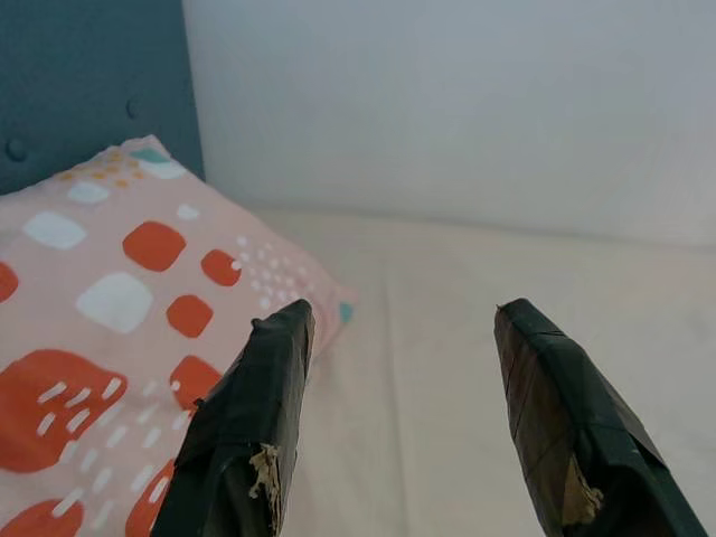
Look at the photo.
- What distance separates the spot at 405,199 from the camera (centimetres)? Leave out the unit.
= 88.5
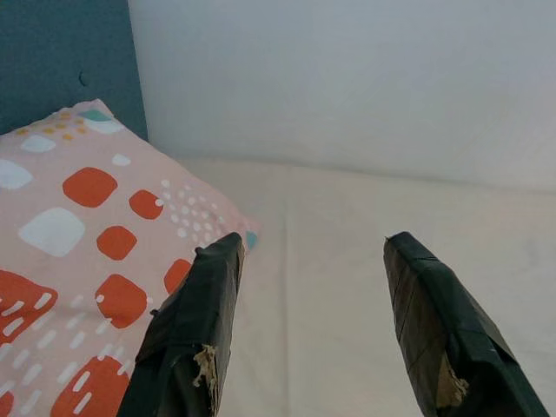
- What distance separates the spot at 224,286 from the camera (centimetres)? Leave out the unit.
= 7.6
